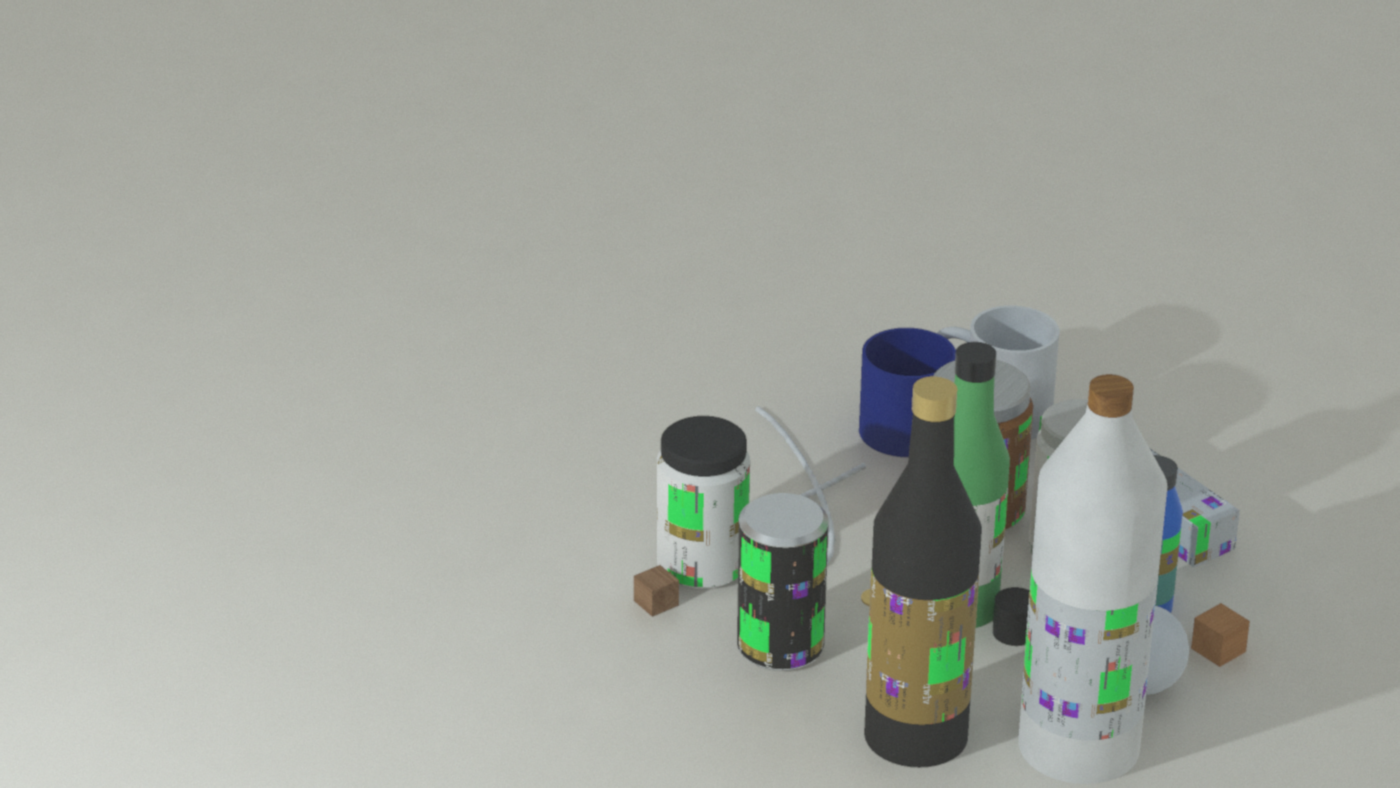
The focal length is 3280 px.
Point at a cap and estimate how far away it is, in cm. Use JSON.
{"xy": [1011, 616], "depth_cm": 247.0}
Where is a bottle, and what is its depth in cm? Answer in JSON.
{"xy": [1092, 594], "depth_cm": 225.8}
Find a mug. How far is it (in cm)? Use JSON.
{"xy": [895, 382], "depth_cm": 265.8}
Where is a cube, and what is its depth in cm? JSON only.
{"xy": [1220, 634], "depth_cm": 245.1}
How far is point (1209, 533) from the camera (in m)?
2.560
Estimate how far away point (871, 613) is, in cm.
232.5
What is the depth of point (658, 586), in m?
2.503
